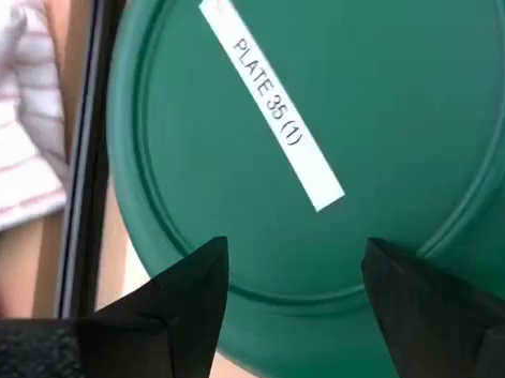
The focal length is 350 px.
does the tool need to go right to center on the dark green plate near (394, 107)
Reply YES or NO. YES
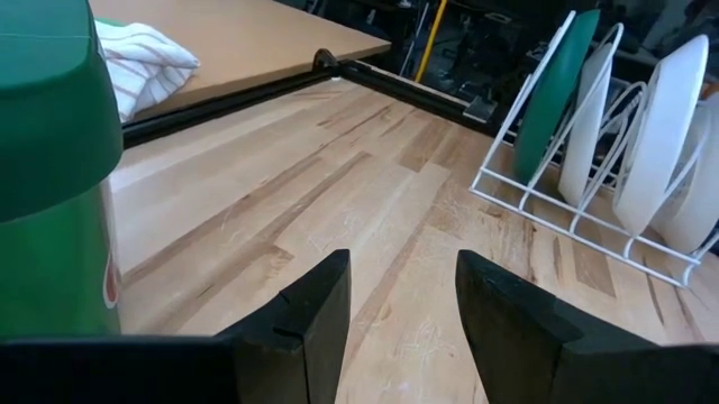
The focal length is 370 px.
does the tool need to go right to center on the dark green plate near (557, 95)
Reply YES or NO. YES
